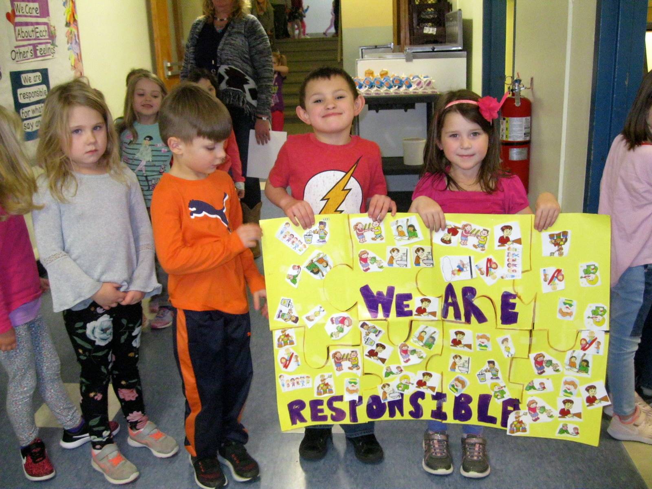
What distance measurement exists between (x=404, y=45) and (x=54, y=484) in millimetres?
4297

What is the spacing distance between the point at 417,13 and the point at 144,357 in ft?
12.0

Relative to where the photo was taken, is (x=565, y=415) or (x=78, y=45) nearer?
(x=565, y=415)

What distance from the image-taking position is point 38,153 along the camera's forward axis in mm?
1629

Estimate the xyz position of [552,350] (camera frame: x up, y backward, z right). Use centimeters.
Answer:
(-28, -153, 59)

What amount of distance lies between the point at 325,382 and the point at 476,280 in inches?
19.4

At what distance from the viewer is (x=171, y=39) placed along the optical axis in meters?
6.20

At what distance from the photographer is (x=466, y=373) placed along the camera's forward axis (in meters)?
1.60

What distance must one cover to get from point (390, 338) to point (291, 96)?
8.24 meters

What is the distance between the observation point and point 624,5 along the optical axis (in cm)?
211

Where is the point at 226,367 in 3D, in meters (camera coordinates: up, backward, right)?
(-0.36, -1.72, -0.29)

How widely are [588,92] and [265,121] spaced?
63.8 inches

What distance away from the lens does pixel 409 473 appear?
1.78 m

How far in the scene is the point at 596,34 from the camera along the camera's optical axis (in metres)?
2.21

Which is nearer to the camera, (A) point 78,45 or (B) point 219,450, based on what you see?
(B) point 219,450

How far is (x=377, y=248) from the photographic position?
1555 mm

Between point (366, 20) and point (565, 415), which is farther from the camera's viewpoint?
point (366, 20)

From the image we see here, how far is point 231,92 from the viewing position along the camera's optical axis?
10.1 feet

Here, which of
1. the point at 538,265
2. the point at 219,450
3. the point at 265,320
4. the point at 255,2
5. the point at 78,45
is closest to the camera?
the point at 538,265

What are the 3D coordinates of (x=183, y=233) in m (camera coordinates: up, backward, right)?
(0.03, -1.56, -0.38)

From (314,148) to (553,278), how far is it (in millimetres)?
753

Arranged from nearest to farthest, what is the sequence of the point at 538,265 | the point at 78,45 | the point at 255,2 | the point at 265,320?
the point at 538,265 → the point at 265,320 → the point at 78,45 → the point at 255,2

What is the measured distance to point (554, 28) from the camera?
2826mm
